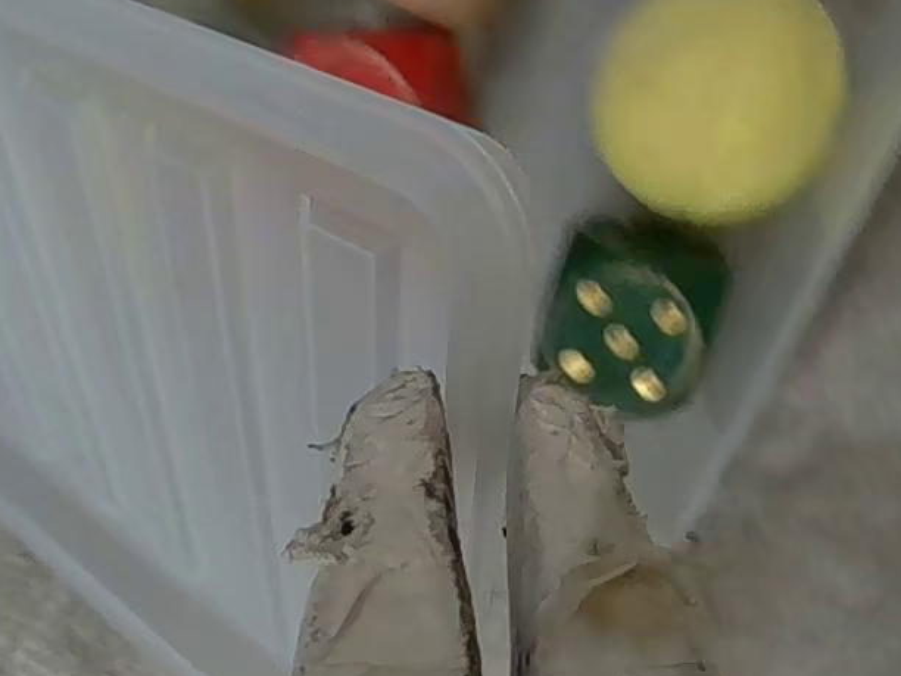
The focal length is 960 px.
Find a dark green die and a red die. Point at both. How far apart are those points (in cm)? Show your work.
Dark green die: pixel (641, 292), depth ≈ 29.0 cm
Red die: pixel (392, 59), depth ≈ 28.5 cm
Difference across the image ≈ 10.2 cm
Depth difference = 29.0 - 28.5 = 0.5 cm
Distance = sqrt(difference across the image^2 + depth difference^2) = sqrt(10.2^2 + 0.5^2) = 10.2 cm
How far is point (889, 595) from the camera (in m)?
0.355
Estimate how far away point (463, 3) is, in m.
0.274
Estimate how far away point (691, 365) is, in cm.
29.3
